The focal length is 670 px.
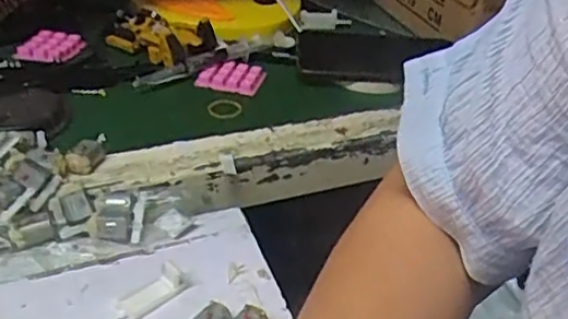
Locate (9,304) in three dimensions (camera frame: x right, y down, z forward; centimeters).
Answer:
(-17.0, 9.0, 42.9)

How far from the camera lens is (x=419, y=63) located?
0.370 metres

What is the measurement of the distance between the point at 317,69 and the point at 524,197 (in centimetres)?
40.4

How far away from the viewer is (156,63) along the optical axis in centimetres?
67.0

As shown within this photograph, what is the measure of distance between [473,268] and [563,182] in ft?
0.228

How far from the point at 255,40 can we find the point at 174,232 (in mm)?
305

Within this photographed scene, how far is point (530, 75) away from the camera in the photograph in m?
0.290

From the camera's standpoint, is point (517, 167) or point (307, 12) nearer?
point (517, 167)

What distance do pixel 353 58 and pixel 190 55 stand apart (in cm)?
16.8

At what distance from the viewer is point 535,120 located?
29.1 cm

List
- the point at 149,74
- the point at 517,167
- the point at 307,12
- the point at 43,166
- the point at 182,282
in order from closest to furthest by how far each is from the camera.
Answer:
the point at 517,167
the point at 182,282
the point at 43,166
the point at 149,74
the point at 307,12

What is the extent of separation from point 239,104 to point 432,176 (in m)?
0.329

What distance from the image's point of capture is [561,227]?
265 mm

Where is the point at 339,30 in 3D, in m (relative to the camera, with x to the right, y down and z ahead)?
(0.064, -0.149, 0.774)

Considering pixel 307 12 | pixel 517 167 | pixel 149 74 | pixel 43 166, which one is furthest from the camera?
pixel 307 12

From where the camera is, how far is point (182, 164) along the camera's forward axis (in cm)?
53.4

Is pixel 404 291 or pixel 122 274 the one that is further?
pixel 122 274

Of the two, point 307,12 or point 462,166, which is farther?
point 307,12

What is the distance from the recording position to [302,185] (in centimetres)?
57.5

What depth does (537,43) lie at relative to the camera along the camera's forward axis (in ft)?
0.934

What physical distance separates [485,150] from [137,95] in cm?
41.7

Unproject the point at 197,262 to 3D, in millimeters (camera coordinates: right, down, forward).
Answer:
(-59, 71, 465)

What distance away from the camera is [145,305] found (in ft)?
1.411
